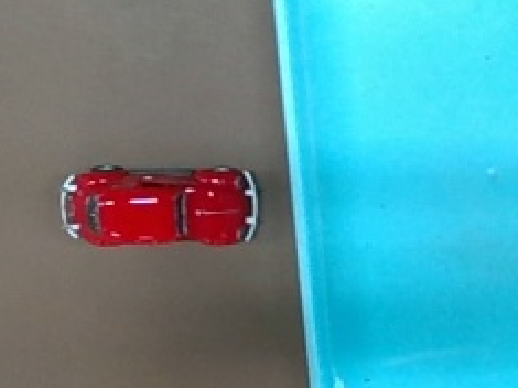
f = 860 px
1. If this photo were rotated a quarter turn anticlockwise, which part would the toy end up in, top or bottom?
Bottom.
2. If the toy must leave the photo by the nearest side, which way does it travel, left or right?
Left.
